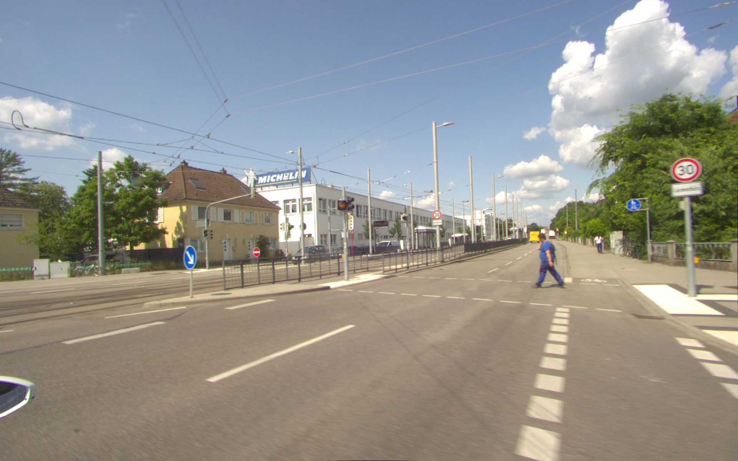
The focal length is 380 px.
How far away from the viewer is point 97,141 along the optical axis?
1326 cm

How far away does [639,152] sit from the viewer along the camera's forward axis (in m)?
23.2

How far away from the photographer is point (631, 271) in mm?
15990

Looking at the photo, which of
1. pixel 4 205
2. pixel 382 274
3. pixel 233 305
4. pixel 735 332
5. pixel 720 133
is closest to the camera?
pixel 735 332

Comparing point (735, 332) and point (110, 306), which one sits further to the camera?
point (110, 306)

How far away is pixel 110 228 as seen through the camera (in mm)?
29956

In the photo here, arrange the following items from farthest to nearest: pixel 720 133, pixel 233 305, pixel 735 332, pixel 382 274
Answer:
pixel 720 133
pixel 382 274
pixel 233 305
pixel 735 332

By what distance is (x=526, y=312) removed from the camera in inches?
326

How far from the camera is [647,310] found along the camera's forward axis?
868cm

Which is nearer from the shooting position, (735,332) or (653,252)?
(735,332)

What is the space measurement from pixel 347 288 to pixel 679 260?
586 inches

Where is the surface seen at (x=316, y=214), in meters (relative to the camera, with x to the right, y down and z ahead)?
(-7.66, -3.20, 54.78)

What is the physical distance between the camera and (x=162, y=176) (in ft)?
105

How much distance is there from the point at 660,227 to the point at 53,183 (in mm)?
87134

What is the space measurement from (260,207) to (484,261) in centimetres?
2627

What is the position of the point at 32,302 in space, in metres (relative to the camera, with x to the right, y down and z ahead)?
(-10.13, 1.88, 11.35)

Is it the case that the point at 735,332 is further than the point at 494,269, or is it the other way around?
the point at 494,269

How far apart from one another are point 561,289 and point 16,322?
14109 millimetres

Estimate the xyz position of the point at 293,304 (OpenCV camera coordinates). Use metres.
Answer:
(-1.83, 1.54, 9.08)

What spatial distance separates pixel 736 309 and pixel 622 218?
62.9ft

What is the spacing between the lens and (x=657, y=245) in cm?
1901

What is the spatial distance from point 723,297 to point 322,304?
33.2ft

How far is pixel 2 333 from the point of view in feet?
22.3
